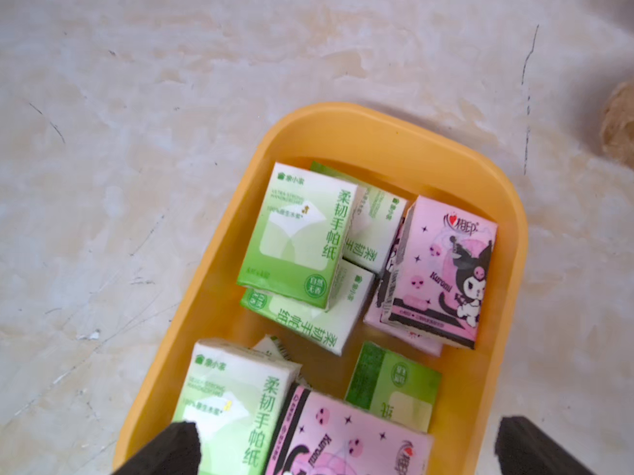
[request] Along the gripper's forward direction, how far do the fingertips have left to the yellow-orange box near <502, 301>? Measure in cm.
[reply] 9.4
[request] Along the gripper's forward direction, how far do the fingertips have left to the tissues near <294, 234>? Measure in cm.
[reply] 11.6
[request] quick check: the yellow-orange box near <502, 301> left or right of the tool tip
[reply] right
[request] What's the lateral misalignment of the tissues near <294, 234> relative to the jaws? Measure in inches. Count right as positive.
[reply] -1.2
